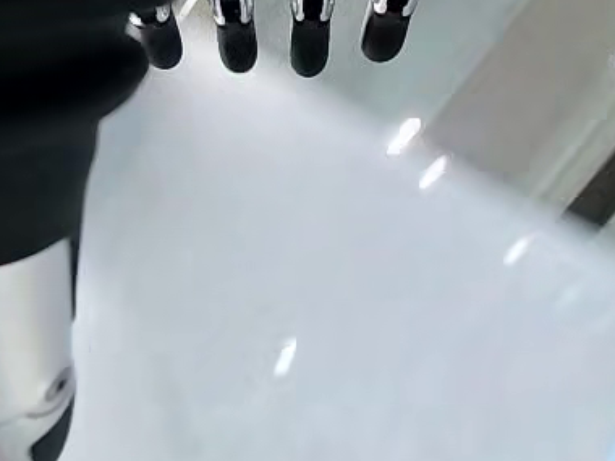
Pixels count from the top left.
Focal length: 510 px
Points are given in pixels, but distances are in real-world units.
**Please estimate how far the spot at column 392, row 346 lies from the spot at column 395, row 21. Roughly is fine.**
roughly 44cm

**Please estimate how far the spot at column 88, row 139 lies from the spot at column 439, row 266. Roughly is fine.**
roughly 56cm

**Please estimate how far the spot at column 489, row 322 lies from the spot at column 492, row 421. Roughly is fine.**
roughly 10cm

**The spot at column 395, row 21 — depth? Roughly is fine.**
About 16cm.

